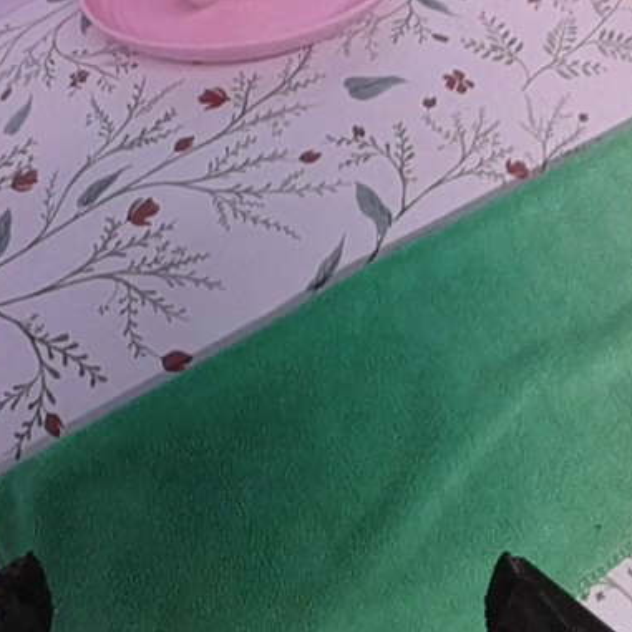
- hand lateral shift for the pink saucer at pixel (281, 17): 0.3 in right.
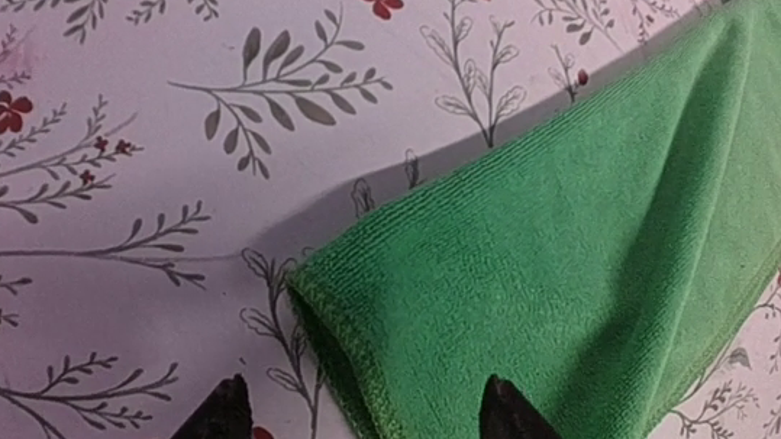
- hand lateral shift for the green towel at pixel (583, 265): 3.0 in right.
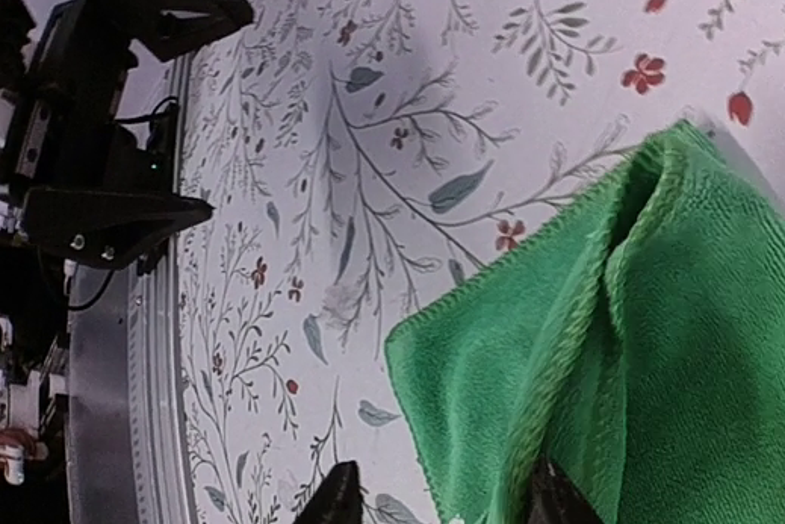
- hand lateral shift for the green towel at pixel (655, 343): 2.3 in right.
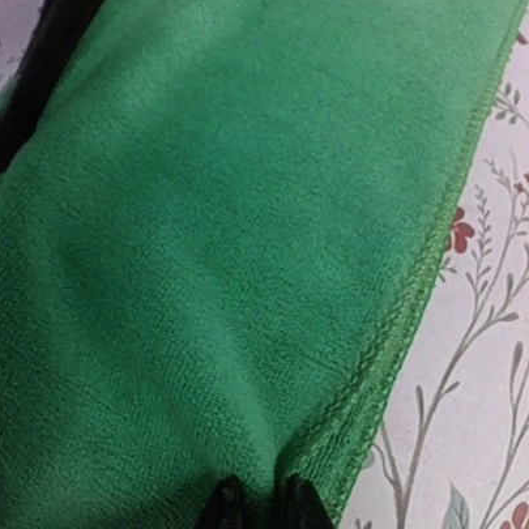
- hand lateral shift for the green towel at pixel (115, 324): 1.4 in left.
